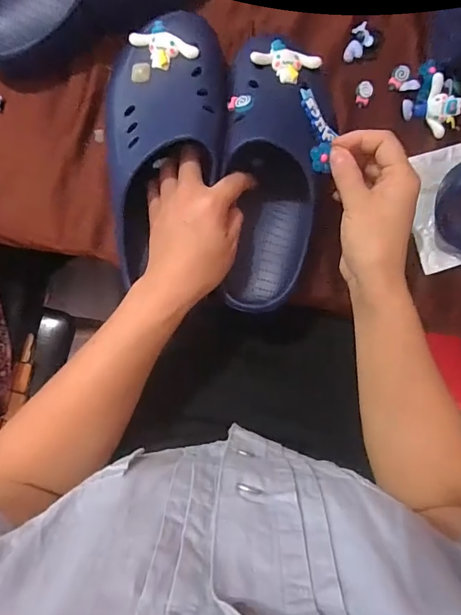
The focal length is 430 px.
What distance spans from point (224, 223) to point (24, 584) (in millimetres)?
278

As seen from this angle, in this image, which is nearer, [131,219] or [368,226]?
[368,226]

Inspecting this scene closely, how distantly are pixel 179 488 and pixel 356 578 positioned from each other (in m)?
0.107

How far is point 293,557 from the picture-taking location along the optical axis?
0.221m

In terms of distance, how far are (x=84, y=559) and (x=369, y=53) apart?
0.493m

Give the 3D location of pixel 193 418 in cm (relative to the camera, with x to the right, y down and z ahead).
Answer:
(-4.1, 12.2, 47.8)

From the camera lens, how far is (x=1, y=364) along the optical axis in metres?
0.592

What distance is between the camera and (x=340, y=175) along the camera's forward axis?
361 mm

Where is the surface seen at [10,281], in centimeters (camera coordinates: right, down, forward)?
(-30.0, -3.5, 58.8)

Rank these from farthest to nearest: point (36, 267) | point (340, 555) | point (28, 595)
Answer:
point (36, 267) → point (340, 555) → point (28, 595)

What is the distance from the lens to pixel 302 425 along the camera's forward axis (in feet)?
1.477

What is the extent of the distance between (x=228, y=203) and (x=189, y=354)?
0.609ft

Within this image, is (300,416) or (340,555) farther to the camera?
(300,416)

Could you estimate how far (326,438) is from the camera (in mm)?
435

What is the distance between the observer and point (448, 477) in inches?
14.02

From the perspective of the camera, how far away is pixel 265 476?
11.08 inches

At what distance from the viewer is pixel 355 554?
0.733 ft

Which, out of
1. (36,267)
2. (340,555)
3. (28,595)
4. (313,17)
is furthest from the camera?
(36,267)

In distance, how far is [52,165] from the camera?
0.443 meters

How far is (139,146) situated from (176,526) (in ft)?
0.992

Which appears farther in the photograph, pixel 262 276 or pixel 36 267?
pixel 36 267

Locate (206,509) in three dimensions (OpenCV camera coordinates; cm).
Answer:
(-1.4, 11.5, 24.5)

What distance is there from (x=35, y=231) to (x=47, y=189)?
4.5cm
